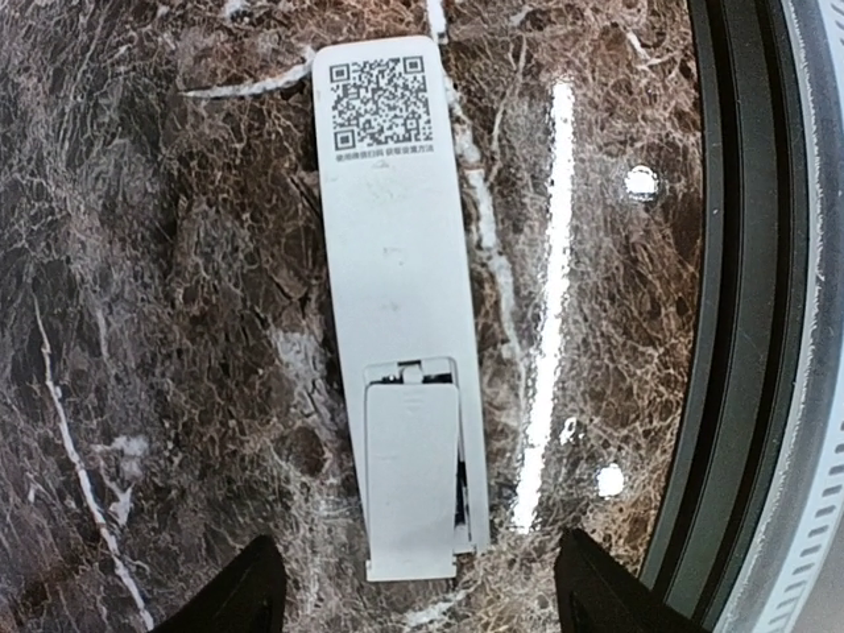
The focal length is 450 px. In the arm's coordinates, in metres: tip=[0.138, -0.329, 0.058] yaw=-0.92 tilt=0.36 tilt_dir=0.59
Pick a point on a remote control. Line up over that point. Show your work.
Remote control: pixel (396, 303)
Where the gripper would land: (418, 509)
Gap right in the picture ~ -0.005 m
Gap up in the picture ~ 0.056 m
Picture right, in the arm's axes = (cos(yaw), sin(yaw)) = (cos(-0.92), sin(-0.92)) = (0.606, -0.796)
Picture up, in the arm's axes = (-sin(yaw), cos(yaw)) = (0.796, 0.606)
Move = gap right * picture right + gap up * picture up = -0.005 * (0.606, -0.796) + 0.056 * (0.796, 0.606) = (0.042, 0.038) m
Goal = tip + move = (0.138, -0.329) + (0.042, 0.038) = (0.180, -0.291) m
Length of the move = sqrt(0.042**2 + 0.038**2) = 0.057 m
Lined up before the move (within 0.02 m)? 0.057 >= 0.02, so no
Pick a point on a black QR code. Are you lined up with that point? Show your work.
Black QR code: pixel (379, 102)
Where the gripper would land: (418, 509)
Gap right in the picture ~ -0.009 m
Gap up in the picture ~ 0.109 m
Picture right, in the arm's axes = (cos(yaw), sin(yaw)) = (cos(-0.92), sin(-0.92)) = (0.606, -0.796)
Picture up, in the arm's axes = (-sin(yaw), cos(yaw)) = (0.796, 0.606)
Move = gap right * picture right + gap up * picture up = -0.009 * (0.606, -0.796) + 0.109 * (0.796, 0.606) = (0.081, 0.073) m
Goal = tip + move = (0.138, -0.329) + (0.081, 0.073) = (0.219, -0.256) m
Length of the move = sqrt(0.081**2 + 0.073**2) = 0.109 m
Lined up (within 0.02 m)? 0.109 >= 0.02, so no
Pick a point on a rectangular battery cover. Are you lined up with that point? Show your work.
Rectangular battery cover: pixel (412, 475)
Where the gripper would land: (418, 509)
Gap right in the picture ~ -0.002 m
Gap up in the picture ~ 0.010 m
Picture right, in the arm's axes = (cos(yaw), sin(yaw)) = (cos(-0.92), sin(-0.92)) = (0.606, -0.796)
Picture up, in the arm's axes = (-sin(yaw), cos(yaw)) = (0.796, 0.606)
Move = gap right * picture right + gap up * picture up = -0.002 * (0.606, -0.796) + 0.010 * (0.796, 0.606) = (0.007, 0.008) m
Goal = tip + move = (0.138, -0.329) + (0.007, 0.008) = (0.145, -0.321) m
Length of the move = sqrt(0.007**2 + 0.008**2) = 0.011 m
Lined up (within 0.02 m)? 0.011 < 0.02, so yes
